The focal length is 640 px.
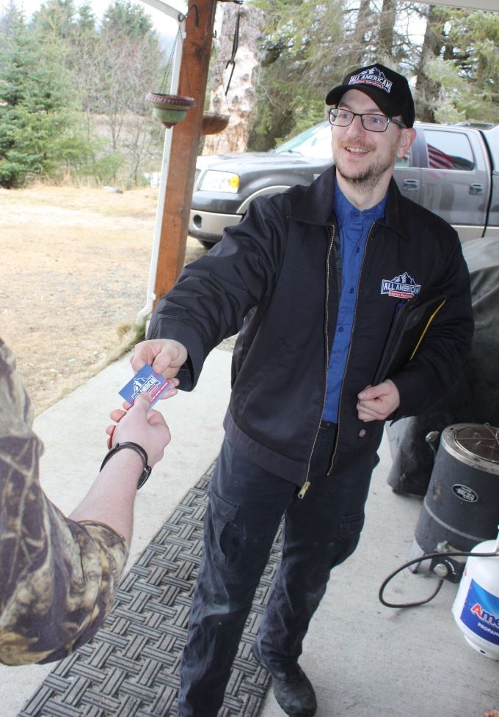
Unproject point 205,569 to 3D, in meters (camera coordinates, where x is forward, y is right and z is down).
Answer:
(2.06, -0.14, 0.68)

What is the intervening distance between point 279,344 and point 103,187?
1282 cm

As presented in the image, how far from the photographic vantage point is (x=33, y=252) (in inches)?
340

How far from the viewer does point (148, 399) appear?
1474mm

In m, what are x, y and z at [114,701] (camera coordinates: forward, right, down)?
(2.28, -0.48, 1.22)

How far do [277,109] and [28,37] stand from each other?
6.59 meters

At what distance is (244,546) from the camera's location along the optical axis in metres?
1.99

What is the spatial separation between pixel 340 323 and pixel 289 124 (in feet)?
53.8

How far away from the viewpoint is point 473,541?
9.72 feet

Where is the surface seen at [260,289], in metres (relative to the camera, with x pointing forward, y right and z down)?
(1.89, 0.03, -0.20)

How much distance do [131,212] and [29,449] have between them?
1146 centimetres

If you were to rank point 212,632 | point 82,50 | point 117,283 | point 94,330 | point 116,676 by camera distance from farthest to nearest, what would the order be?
1. point 82,50
2. point 117,283
3. point 94,330
4. point 116,676
5. point 212,632

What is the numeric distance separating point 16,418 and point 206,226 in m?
6.46

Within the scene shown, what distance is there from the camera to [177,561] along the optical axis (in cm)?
304

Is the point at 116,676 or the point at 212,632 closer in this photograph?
the point at 212,632

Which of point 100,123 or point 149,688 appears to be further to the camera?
point 100,123

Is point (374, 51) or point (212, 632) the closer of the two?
point (212, 632)

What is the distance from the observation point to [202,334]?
1.73 metres

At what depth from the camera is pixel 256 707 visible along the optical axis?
7.69 ft

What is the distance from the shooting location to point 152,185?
14.5 meters

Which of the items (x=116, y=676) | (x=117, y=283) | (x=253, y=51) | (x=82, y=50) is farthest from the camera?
(x=82, y=50)

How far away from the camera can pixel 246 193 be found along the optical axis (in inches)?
276

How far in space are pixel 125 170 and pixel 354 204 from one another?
13.3 m
